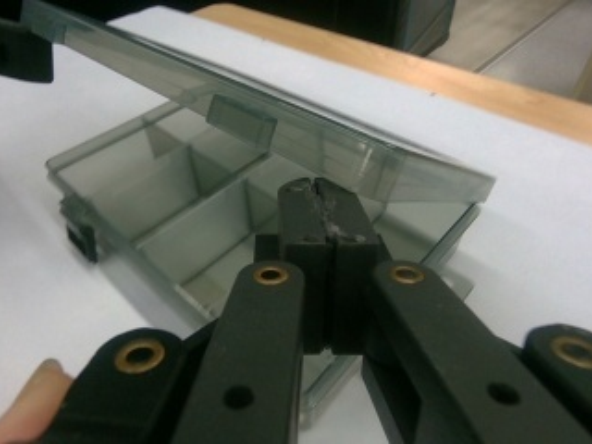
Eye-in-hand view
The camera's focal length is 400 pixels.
Operator: Quick check: how far is the surface at (376, 276) from the surface at (541, 49)?
Robot: 2427 millimetres
Operator: From the surface at (261, 350), how far is the surface at (221, 341)?
Robot: 6 millimetres
Operator: How far off is the surface at (221, 341) from whoever took this picture?
Robot: 56 millimetres
Operator: Are the camera and the surface at (348, 391) separated by more than 300 millimetres? (Y/N)
Robot: N
Operator: Is the surface at (261, 333) more than 110 millimetres from where the picture was taken? (Y/N)
Robot: N
Operator: distance from camera to the surface at (541, 49)?
Robot: 2004 millimetres
